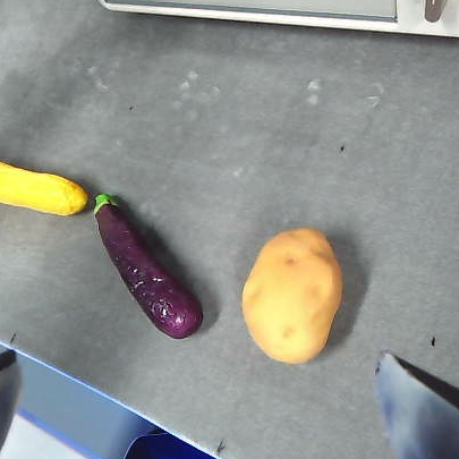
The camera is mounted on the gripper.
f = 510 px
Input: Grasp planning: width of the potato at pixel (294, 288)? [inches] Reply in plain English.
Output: The real-world width of the potato at pixel (294, 288) is close to 2.4 in.
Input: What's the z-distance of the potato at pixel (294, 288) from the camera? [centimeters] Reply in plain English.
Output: The potato at pixel (294, 288) lies at roughly 32.3 cm from the camera.
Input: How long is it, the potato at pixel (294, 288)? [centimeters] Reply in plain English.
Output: At full length, the potato at pixel (294, 288) measures close to 9.0 cm.
